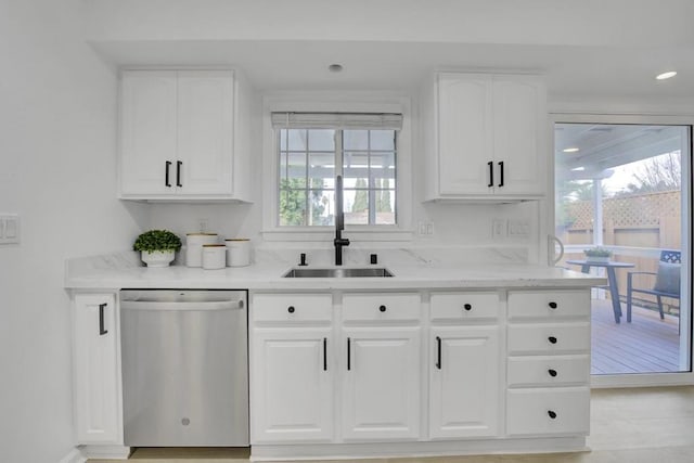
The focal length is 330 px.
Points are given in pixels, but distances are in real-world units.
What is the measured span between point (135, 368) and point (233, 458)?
27.0 inches

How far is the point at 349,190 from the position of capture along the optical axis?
2477mm

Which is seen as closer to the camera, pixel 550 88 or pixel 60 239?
pixel 60 239

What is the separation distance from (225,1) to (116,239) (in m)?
1.49

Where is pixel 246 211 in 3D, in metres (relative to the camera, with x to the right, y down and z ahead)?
(-0.73, -0.14, 2.38)

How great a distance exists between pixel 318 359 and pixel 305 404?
242mm

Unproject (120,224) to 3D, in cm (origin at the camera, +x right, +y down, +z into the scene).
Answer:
(-140, -4, 203)

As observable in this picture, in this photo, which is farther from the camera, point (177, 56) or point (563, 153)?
point (563, 153)

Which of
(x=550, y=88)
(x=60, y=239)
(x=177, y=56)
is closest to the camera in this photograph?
(x=60, y=239)

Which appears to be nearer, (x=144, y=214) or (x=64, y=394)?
(x=64, y=394)

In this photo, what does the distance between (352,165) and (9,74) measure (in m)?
1.83

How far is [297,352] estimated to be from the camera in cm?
165

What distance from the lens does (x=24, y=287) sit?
1397mm

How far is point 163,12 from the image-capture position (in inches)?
67.9

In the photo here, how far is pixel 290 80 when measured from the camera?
2.19m

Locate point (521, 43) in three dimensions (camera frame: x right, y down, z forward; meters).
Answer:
(0.93, -1.01, 1.75)

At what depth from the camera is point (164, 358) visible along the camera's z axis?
64.3 inches

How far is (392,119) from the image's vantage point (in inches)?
92.1

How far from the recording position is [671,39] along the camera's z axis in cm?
175

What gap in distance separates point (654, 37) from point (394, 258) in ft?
6.22

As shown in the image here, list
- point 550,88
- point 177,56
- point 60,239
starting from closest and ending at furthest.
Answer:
point 60,239, point 177,56, point 550,88

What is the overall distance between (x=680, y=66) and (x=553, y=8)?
956 mm

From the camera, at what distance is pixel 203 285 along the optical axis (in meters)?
1.62
